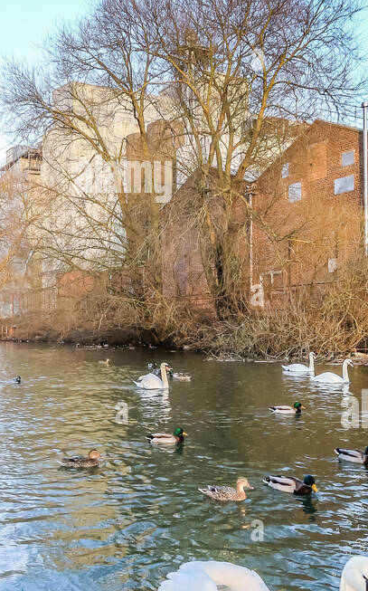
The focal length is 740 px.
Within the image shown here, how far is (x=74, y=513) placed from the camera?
842 cm

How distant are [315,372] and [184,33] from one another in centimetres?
1370

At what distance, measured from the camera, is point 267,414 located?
602 inches

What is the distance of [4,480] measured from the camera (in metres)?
10.1

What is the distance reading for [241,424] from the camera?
1414 cm

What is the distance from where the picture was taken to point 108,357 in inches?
1182

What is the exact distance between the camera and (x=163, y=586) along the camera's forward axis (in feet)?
17.1

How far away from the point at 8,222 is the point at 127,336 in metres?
7.81

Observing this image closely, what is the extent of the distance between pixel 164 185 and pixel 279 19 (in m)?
7.86

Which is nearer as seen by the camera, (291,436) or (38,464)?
(38,464)

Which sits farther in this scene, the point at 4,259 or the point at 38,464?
the point at 4,259

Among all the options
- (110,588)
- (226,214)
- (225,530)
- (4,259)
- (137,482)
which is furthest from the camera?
(4,259)

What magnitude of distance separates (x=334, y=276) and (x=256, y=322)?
3.23 meters

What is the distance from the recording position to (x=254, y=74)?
27.9 m

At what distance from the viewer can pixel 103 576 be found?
6.53 meters

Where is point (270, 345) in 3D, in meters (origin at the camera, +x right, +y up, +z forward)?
(3.03, -1.70, 26.96)

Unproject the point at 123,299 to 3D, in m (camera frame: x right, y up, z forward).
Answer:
(-2.48, -0.12, 30.33)

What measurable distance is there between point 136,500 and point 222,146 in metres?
22.8

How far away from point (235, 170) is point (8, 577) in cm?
2582

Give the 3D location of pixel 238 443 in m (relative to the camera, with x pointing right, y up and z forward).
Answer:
(0.85, -2.36, 12.41)

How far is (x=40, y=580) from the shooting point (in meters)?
6.46

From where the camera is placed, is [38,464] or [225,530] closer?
[225,530]

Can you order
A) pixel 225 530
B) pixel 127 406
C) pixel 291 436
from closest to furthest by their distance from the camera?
pixel 225 530
pixel 291 436
pixel 127 406
